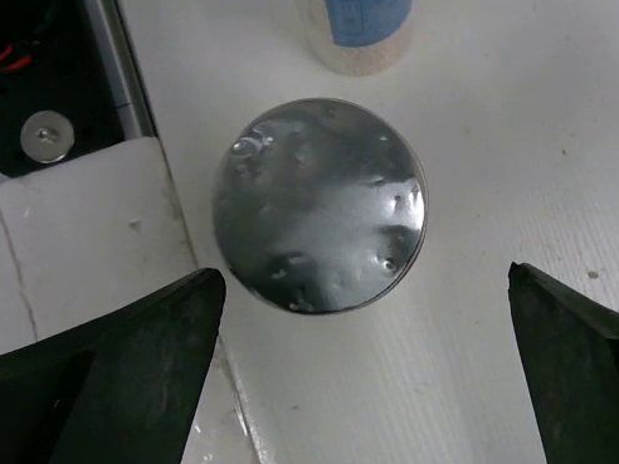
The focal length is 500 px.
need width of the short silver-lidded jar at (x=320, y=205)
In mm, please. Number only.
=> 54
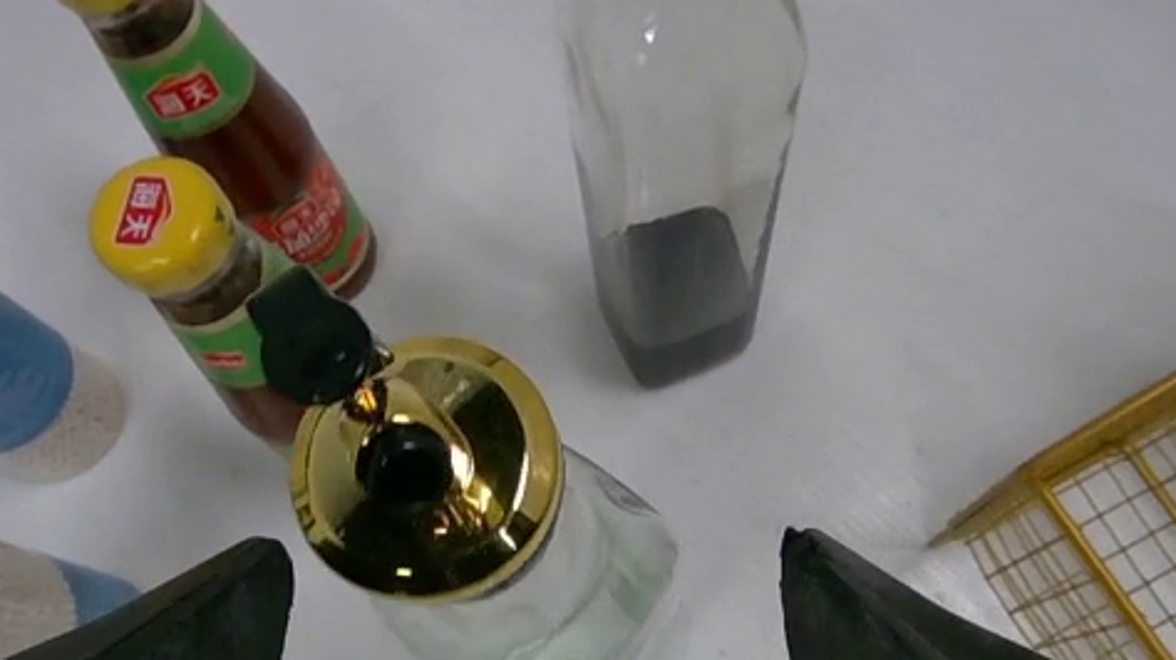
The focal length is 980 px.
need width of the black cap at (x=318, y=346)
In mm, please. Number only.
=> 12
